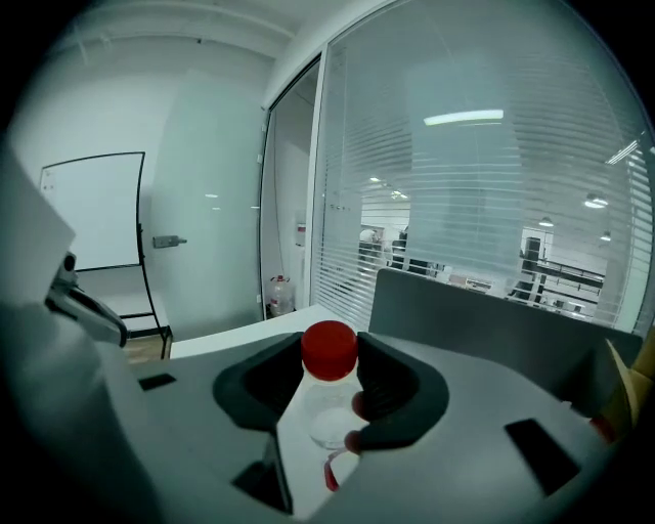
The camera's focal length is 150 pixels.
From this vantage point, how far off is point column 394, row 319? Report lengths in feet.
1.3
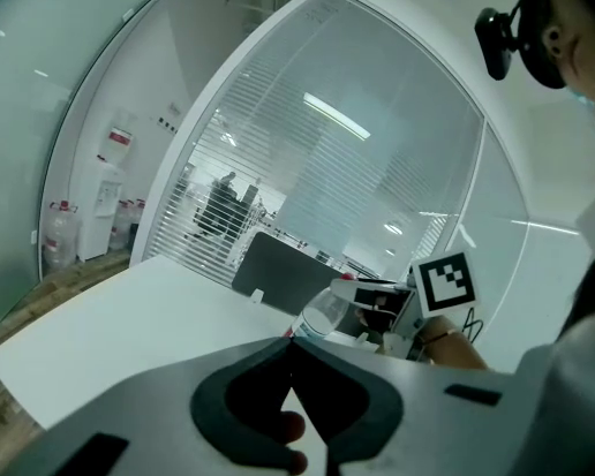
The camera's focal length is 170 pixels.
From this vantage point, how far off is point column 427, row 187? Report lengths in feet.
2.4
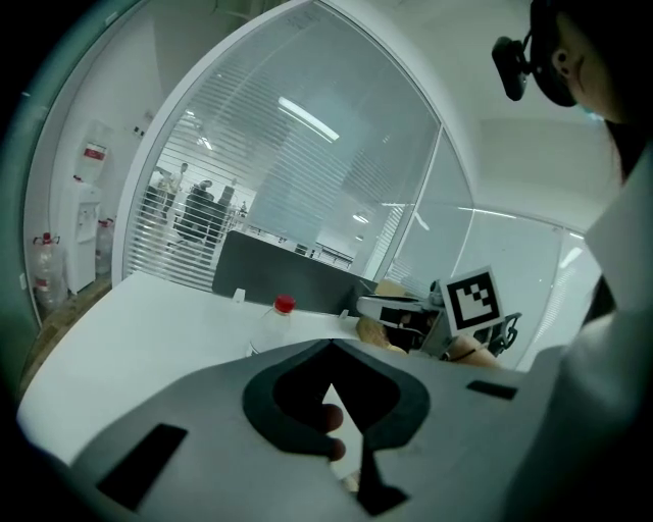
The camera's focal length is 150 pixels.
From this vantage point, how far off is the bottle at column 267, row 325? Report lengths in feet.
0.8
